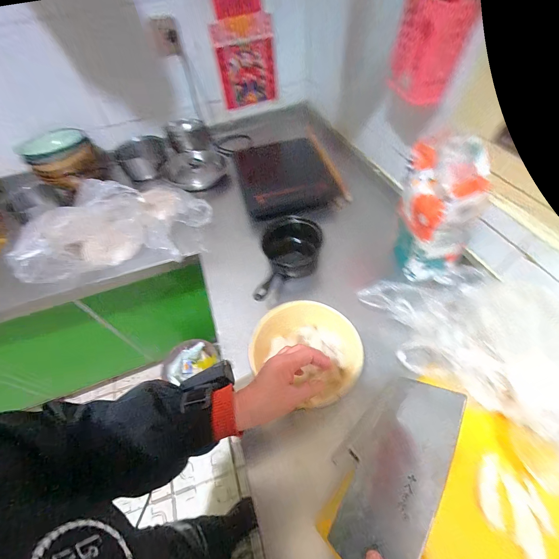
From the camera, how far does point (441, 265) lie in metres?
0.57

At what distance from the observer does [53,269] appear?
668 mm

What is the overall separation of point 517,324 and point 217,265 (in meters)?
0.69

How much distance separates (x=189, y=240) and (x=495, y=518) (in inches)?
32.08

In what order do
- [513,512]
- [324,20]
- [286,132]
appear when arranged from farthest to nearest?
[286,132] → [324,20] → [513,512]

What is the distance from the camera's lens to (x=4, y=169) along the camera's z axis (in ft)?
3.08

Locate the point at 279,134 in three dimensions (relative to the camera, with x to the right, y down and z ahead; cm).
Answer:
(-0.1, -65.9, 121.1)

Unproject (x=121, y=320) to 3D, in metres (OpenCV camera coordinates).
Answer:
(-0.573, 0.150, 0.970)

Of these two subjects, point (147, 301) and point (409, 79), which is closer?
point (409, 79)

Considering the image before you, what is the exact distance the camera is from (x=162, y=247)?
731 mm

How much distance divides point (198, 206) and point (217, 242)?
0.11 meters

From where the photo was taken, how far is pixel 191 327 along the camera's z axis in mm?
1081

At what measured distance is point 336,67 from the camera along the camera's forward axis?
3.514 feet

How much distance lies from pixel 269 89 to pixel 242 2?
354 millimetres

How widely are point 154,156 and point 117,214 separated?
31.2 centimetres

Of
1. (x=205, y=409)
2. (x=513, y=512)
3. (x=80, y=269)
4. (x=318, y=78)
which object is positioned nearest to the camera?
(x=205, y=409)

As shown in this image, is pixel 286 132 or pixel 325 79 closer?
pixel 325 79

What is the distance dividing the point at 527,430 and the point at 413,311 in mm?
220

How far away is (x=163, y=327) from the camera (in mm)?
1044

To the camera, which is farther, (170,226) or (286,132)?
(286,132)

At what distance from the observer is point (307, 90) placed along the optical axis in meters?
1.10

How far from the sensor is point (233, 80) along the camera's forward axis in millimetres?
977

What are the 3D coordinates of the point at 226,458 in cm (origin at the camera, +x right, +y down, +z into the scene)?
(-20.9, 70.9, 105.9)
